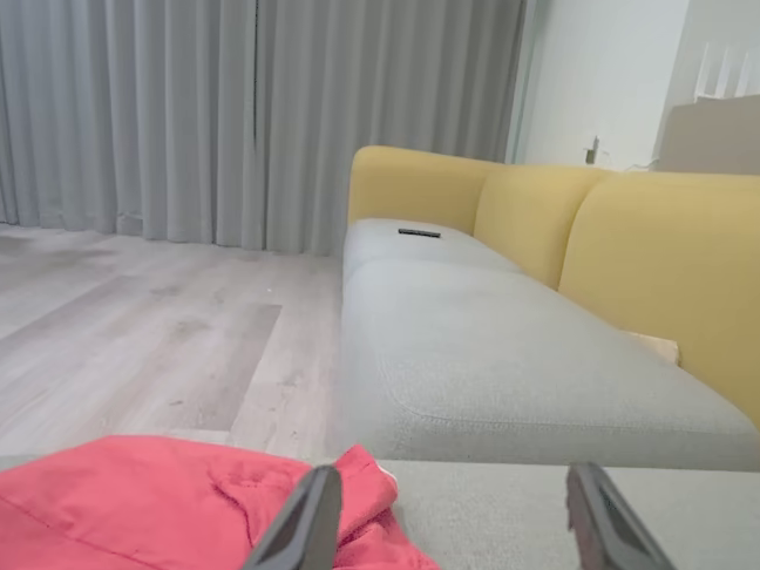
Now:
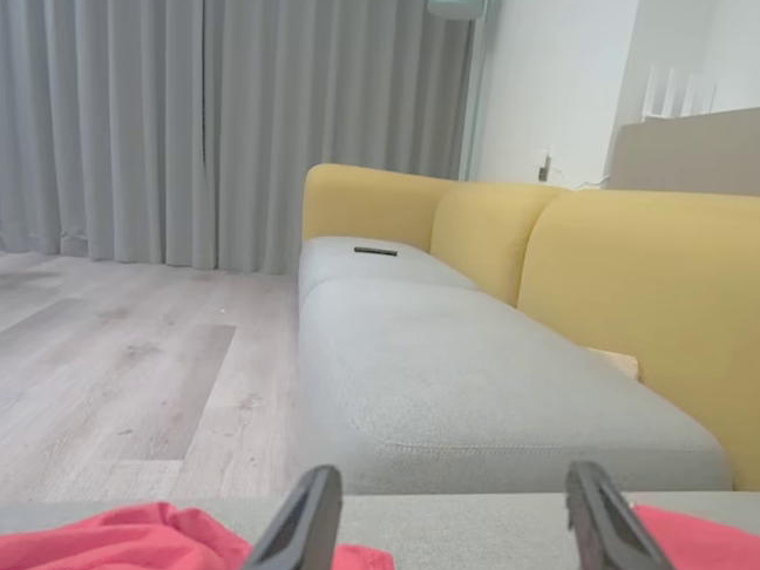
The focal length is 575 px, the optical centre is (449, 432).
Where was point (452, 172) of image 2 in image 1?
[498, 155]
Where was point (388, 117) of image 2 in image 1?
[436, 99]
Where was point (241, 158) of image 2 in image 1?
[290, 141]
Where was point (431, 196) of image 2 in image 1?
[475, 178]
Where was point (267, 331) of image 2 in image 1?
[312, 311]
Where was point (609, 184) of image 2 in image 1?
[658, 166]
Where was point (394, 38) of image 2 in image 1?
[444, 18]
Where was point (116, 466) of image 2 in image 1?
[167, 434]
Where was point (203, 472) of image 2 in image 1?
[248, 442]
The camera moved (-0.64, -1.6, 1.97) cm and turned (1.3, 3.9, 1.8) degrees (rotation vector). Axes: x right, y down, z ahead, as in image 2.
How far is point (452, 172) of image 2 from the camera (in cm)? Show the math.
Same point in image 1: (498, 155)
Lens distortion: small
Without the rotation = (498, 155) rotated by (-1.3, -3.9, -1.8) degrees = (450, 171)
Parallax in x = 450 - 452 = -2 px, too small to triangulate
Estimated depth ~ 358.4 cm
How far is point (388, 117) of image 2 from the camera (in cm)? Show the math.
Same point in image 1: (436, 99)
Lens distortion: small
Without the rotation = (436, 99) rotated by (-1.3, -3.9, -1.8) degrees = (387, 116)
Parallax in x = 387 - 388 = -1 px, too small to triangulate
Estimated depth ~ 338.9 cm
